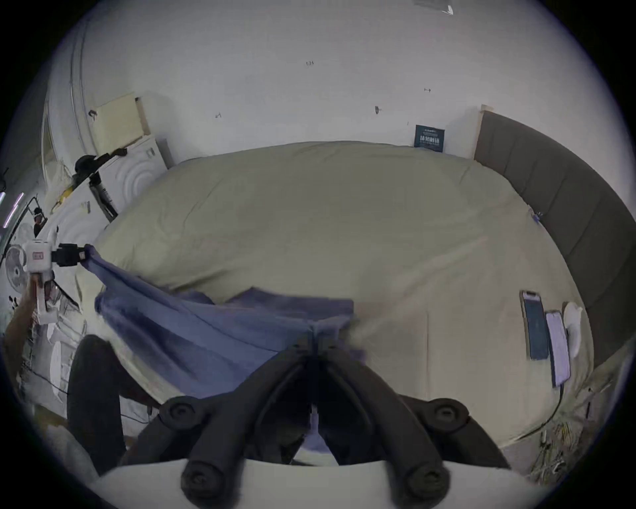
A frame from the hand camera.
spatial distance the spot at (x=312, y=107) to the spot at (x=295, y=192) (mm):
712
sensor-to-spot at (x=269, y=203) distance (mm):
461
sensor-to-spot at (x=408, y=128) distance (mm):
797
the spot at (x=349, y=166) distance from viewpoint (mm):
594
